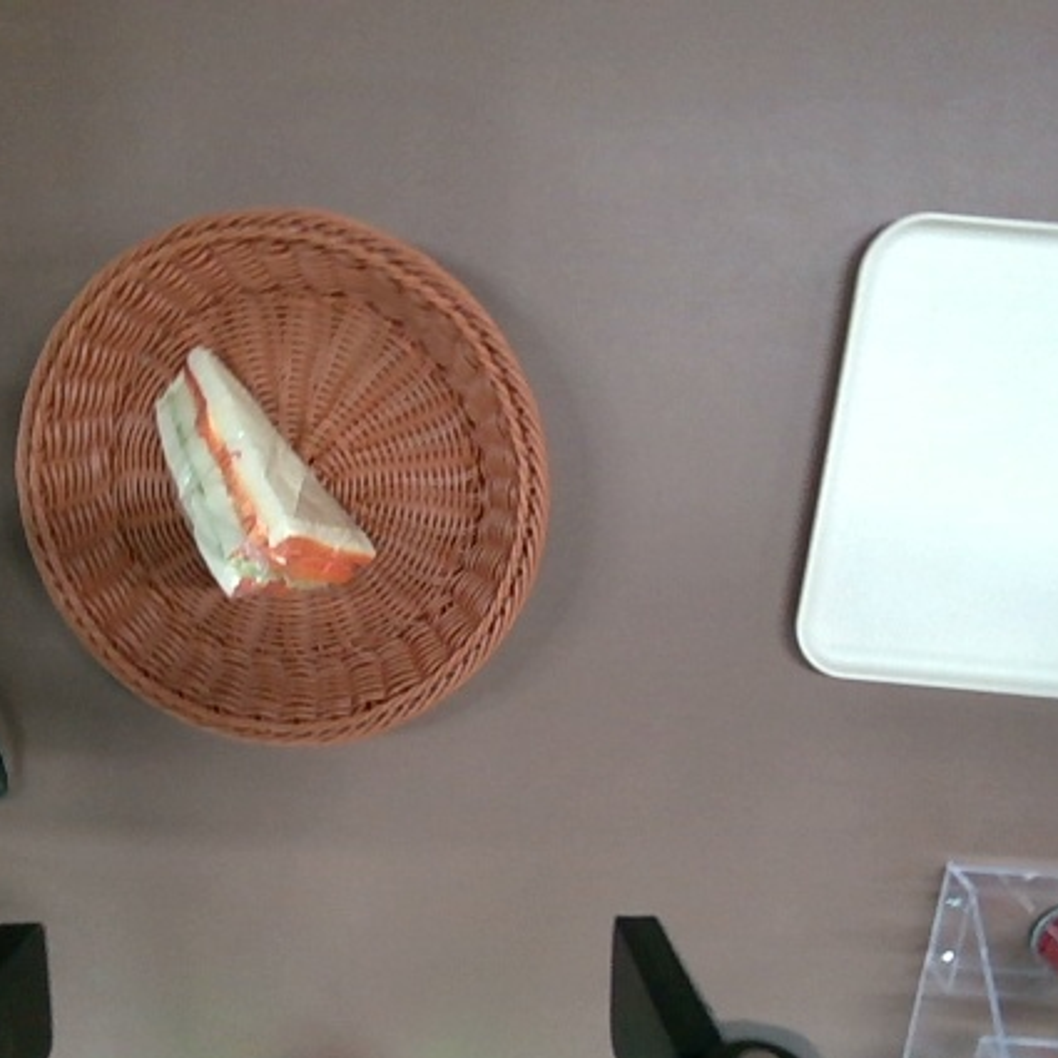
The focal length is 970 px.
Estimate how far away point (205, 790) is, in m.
0.641
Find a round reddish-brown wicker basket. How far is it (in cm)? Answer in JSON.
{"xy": [424, 623], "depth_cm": 57.8}
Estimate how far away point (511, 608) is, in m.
0.538
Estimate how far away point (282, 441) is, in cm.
53.2
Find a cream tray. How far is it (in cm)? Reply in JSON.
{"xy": [1049, 449], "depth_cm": 55.3}
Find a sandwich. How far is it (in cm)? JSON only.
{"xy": [250, 484], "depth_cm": 47.7}
